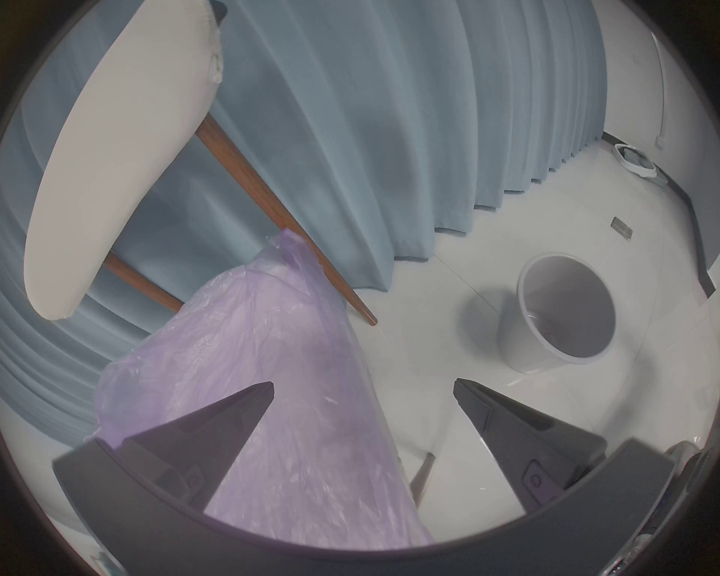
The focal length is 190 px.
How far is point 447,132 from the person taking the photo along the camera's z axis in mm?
378

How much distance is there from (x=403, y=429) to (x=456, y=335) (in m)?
0.292

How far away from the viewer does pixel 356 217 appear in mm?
406

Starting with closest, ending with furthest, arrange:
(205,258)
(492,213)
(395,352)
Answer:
(205,258)
(395,352)
(492,213)

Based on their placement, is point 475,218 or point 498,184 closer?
point 498,184

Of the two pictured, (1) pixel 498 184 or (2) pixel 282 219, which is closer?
(2) pixel 282 219

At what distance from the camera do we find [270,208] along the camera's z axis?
250 mm

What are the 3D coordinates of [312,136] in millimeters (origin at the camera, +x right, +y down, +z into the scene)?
(-78, -248, 262)

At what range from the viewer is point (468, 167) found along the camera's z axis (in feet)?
1.432

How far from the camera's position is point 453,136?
1.245 ft

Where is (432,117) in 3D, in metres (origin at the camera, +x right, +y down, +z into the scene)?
(0.176, -0.412, 0.358)

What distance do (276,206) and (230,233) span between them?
0.498ft

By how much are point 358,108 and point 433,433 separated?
2.397 ft

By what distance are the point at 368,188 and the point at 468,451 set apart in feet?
2.258

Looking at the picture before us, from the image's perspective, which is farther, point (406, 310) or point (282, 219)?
point (406, 310)

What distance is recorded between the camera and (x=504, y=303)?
50.1cm

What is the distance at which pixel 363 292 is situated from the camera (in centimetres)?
70.3

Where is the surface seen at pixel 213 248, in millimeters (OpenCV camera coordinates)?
(-339, -92, 380)

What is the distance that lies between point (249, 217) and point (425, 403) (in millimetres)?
574

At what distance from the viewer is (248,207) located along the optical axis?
11.10 inches

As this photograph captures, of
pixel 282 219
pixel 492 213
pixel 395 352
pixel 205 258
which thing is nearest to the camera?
pixel 282 219

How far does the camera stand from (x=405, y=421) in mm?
436

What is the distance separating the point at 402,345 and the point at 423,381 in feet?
0.397
